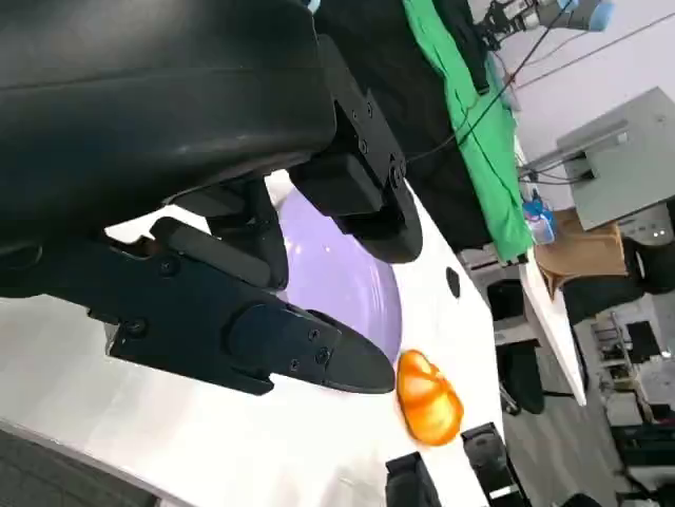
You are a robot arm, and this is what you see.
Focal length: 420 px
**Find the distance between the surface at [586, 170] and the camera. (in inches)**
I'd say 53.0 inches.

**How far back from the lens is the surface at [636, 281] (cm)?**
Around 182.3 centimetres.

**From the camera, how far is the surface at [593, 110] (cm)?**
198.3 centimetres, roughly.

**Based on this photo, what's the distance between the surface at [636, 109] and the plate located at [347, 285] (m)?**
Looks like 1.415 metres.

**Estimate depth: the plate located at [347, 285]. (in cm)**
That's 43.6 centimetres.

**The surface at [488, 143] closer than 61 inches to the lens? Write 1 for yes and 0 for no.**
1

